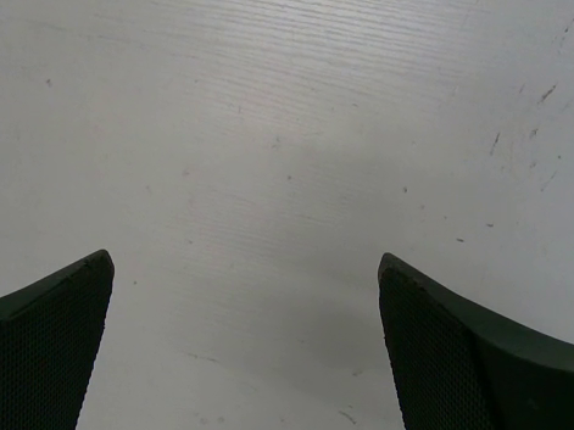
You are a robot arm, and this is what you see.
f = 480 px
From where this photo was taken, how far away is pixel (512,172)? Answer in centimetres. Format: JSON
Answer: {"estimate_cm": 32.7}
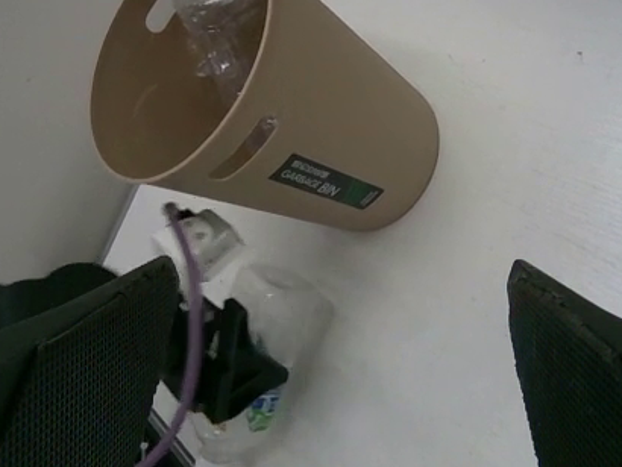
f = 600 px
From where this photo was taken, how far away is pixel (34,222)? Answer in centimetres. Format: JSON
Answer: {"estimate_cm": 86.2}
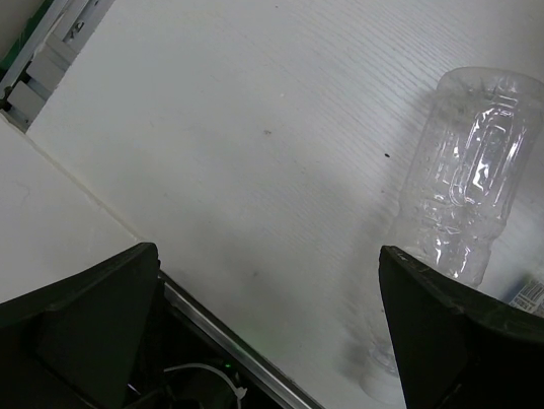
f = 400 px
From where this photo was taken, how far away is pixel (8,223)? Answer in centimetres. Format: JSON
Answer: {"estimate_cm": 32.3}
